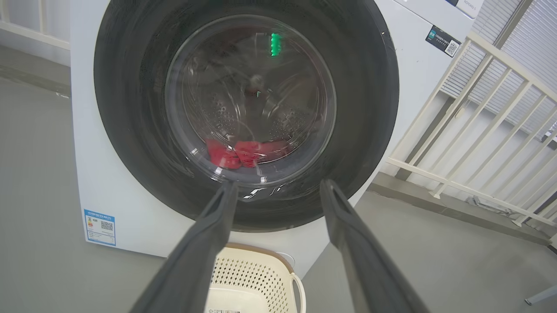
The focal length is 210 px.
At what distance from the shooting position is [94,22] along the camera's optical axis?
0.290 meters

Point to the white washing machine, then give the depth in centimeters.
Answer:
[87,152], 38.4 centimeters

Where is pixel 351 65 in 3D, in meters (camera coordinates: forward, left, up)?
(0.318, -0.110, 0.133)

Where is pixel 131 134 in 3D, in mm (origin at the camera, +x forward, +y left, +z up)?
(344, 244, 30)

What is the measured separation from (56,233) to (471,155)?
6.911ft

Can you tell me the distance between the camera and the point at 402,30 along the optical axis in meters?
0.329

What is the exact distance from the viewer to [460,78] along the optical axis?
1189mm

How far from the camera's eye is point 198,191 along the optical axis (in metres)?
0.406

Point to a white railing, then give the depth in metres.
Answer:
(479, 130), 1.367 metres

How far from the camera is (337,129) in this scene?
0.371m

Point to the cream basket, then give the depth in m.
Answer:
(256,278), 0.548 m

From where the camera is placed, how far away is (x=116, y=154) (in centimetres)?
36.3

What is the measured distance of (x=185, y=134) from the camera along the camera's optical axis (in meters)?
0.410

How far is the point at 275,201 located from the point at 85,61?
15.54 inches

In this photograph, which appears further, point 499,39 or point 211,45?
point 499,39

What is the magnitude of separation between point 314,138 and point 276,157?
0.107 m

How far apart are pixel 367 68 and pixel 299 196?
0.255 m

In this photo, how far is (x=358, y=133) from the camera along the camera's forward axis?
14.33 inches

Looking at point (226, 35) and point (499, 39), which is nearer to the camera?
point (226, 35)

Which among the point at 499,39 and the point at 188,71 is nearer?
the point at 188,71
